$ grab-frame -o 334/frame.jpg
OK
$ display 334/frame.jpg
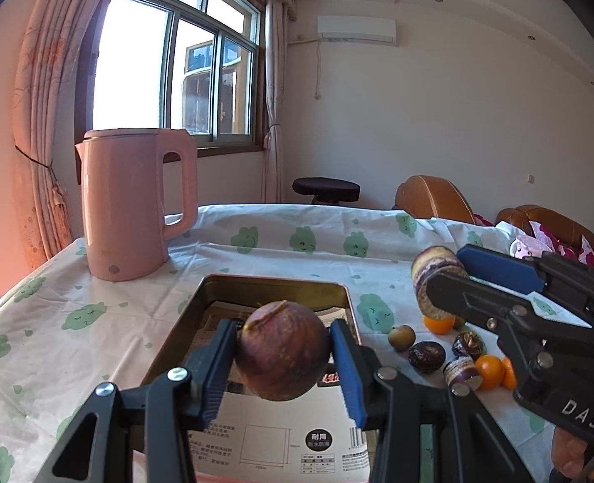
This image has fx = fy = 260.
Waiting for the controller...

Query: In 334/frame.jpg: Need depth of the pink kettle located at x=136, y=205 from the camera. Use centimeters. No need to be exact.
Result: 30
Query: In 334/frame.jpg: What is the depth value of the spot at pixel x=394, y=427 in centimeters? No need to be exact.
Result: 5
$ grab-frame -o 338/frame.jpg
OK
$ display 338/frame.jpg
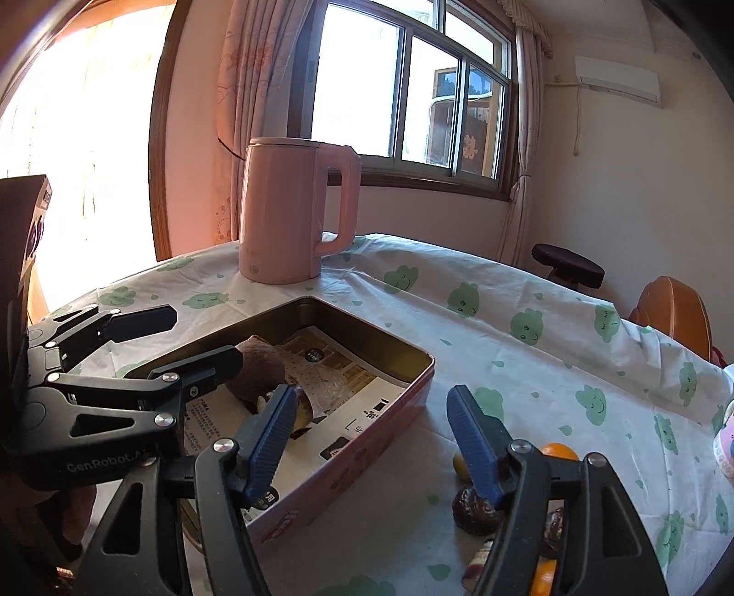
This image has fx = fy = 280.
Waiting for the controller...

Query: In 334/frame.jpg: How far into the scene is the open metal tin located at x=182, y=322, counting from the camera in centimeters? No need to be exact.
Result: 19
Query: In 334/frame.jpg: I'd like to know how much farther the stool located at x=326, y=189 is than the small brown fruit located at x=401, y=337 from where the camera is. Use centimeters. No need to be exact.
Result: 183
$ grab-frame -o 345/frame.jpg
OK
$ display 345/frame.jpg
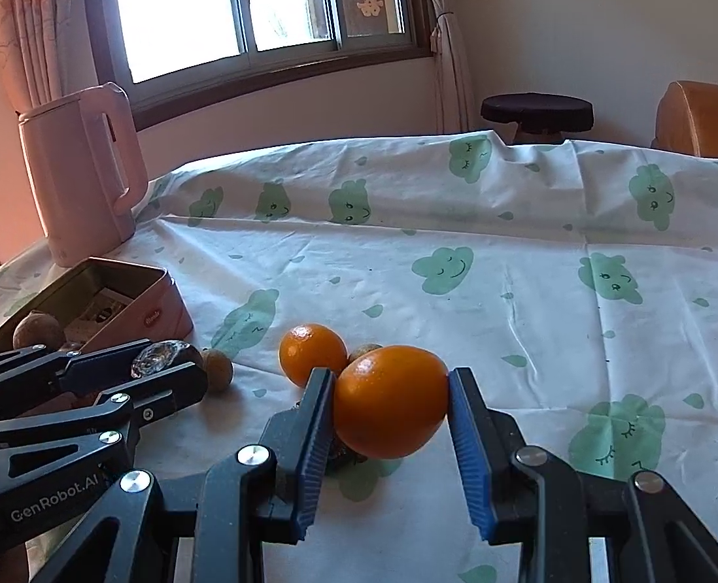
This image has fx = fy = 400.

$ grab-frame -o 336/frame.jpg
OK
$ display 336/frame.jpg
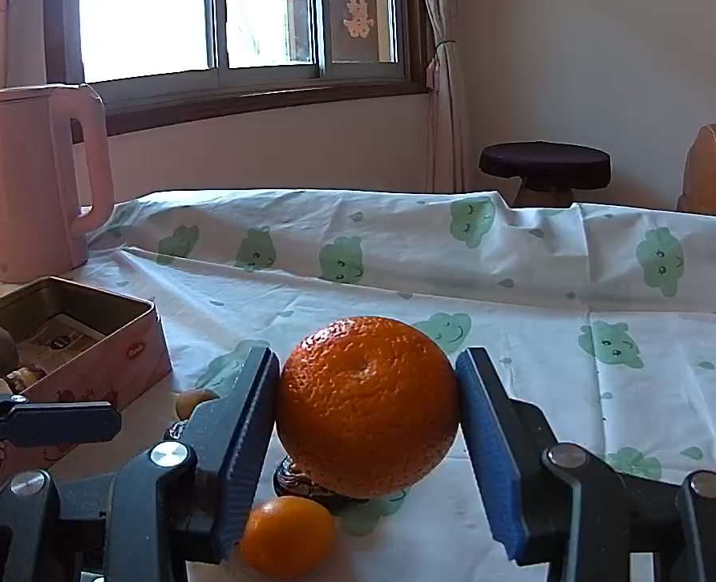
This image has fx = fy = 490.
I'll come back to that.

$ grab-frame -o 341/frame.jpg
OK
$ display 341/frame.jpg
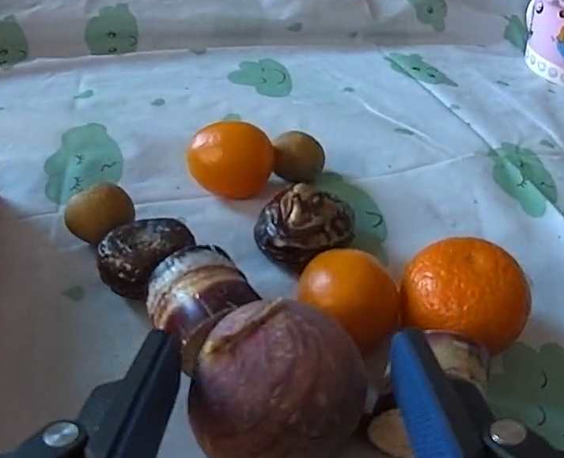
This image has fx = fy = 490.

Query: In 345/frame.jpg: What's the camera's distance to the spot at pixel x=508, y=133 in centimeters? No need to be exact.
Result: 209
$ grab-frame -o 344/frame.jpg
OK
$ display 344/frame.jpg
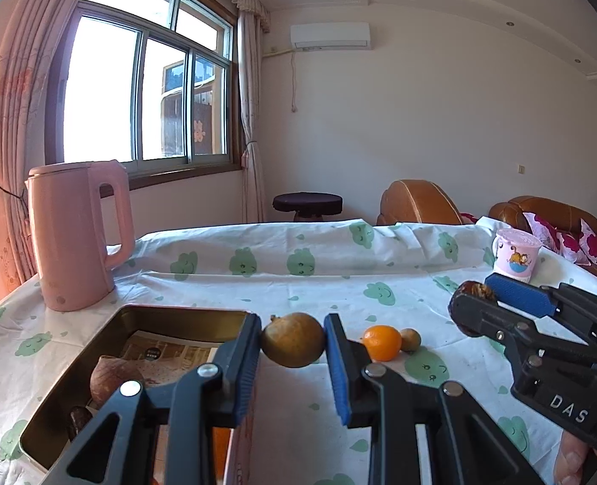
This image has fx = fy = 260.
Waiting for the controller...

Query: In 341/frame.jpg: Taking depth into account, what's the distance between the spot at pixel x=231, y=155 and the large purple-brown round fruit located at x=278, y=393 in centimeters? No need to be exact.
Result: 13
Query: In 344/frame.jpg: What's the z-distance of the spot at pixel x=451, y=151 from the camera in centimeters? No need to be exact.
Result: 215
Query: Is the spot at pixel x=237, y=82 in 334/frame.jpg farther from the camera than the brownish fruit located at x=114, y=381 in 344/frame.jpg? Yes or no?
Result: Yes.
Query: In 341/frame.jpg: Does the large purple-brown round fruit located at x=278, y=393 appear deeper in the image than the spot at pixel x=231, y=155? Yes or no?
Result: No.
